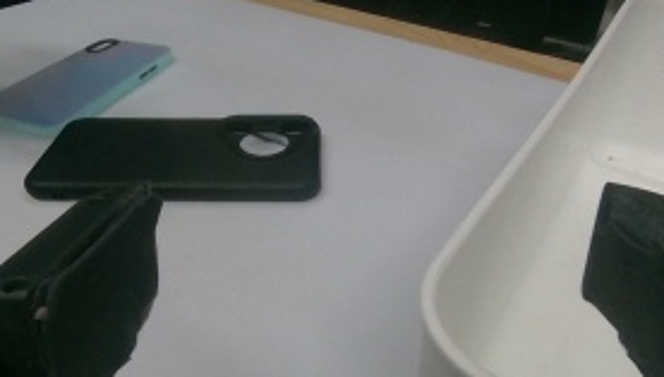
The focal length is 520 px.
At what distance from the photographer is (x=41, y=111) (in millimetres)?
348

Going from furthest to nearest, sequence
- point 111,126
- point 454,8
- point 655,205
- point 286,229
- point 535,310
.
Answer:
point 454,8 → point 111,126 → point 286,229 → point 535,310 → point 655,205

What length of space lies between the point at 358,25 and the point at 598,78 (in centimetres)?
36.3

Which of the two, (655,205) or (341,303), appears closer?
(655,205)

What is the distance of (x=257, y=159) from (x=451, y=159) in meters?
0.118

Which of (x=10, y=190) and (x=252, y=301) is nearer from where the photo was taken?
(x=252, y=301)

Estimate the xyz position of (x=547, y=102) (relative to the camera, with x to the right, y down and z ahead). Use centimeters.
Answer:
(15.8, -6.3, 38.5)

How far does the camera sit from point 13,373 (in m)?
0.062

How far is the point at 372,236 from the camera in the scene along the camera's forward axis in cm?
26.3

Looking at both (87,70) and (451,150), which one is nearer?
(451,150)

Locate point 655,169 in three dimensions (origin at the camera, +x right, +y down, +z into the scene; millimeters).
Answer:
(188, -11, 307)

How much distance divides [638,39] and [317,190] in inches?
7.60

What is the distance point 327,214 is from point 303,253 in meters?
0.031

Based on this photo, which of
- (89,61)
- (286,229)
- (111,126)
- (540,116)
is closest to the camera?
(286,229)

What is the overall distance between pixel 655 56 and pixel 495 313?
183mm

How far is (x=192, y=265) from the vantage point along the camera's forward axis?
24.5cm

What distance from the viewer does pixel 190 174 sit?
0.286m

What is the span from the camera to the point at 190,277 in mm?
239

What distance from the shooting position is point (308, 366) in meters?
0.202

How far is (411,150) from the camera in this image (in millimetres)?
329

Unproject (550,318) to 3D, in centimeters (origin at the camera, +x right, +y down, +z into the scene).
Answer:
(9.1, 5.4, 22.0)

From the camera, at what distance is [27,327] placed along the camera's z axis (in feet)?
0.196

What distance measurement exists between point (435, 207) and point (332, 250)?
0.065 meters
